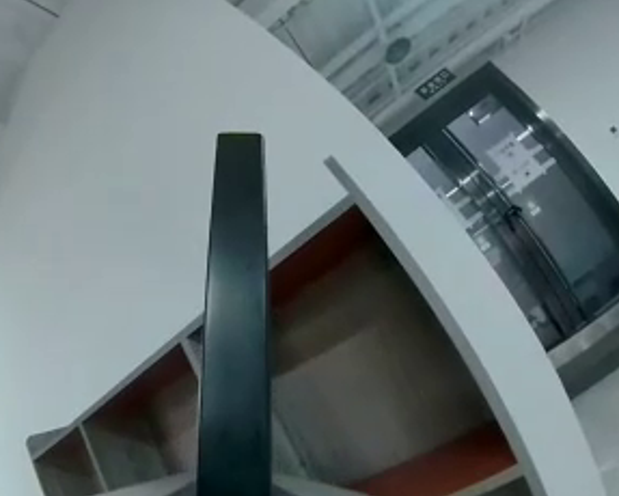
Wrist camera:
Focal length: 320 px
What's the range from the camera to point (3, 436) (centimetres)?
approximately 76.2 cm
Please report the distance between the lens and point (234, 67). In centimetres, please.
approximately 58.8 cm
Say the depth of point (510, 124). In centimetres, please.
approximately 301.1 cm
How far away from the viewer does point (443, 438) sit (centimetres)?
approximately 35.4 cm
Report the depth value at point (376, 274). In centimetres, please.
approximately 42.4 cm
What is the direct line distance between point (479, 113) and point (510, 124) (centimetres)?
approximately 30.3 cm
camera to point (479, 113) distance pls
In centimetres, please.
approximately 312.4 cm
